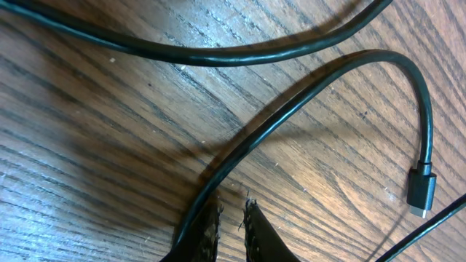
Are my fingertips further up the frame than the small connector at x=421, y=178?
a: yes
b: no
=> b
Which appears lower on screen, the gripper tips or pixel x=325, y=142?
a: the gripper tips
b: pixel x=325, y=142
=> a
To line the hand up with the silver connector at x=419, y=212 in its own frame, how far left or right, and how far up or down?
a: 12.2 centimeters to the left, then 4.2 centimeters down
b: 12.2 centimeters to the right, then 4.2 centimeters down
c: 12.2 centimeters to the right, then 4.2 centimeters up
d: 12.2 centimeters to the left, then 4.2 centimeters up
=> b
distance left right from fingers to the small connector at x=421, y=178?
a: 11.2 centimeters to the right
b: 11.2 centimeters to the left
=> a
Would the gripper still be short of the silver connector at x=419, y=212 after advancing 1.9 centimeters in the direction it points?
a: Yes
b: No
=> a
